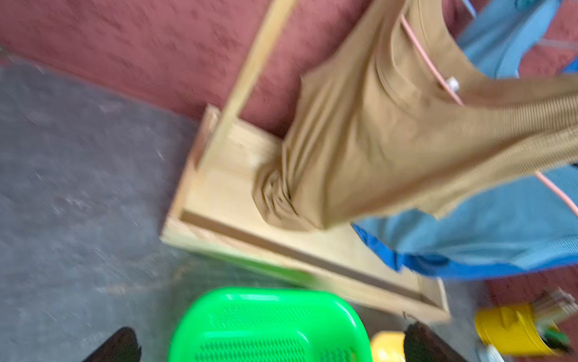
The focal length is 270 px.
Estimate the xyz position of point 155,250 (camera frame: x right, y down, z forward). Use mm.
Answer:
(-196, 94, 387)

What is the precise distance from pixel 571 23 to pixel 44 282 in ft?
2.52

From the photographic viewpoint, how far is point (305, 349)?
0.43 meters

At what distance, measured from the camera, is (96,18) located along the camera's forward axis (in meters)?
0.39

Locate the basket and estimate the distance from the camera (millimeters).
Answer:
(265,298), 341 millimeters

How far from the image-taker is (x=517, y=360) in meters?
0.72

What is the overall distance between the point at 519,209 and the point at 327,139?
254 mm

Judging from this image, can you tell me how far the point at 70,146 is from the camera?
39.0 cm

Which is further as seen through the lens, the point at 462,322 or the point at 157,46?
the point at 462,322

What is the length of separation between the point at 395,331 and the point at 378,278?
0.09 m

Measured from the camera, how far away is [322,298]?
0.38m

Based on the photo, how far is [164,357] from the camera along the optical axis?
1.098 feet

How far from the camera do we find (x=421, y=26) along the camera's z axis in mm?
303

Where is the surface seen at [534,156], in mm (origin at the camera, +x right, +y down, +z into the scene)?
(218, -20, 260)

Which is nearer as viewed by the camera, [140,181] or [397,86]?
[397,86]

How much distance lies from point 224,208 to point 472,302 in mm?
666

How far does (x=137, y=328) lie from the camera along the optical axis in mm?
334

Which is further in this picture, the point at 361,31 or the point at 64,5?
the point at 64,5
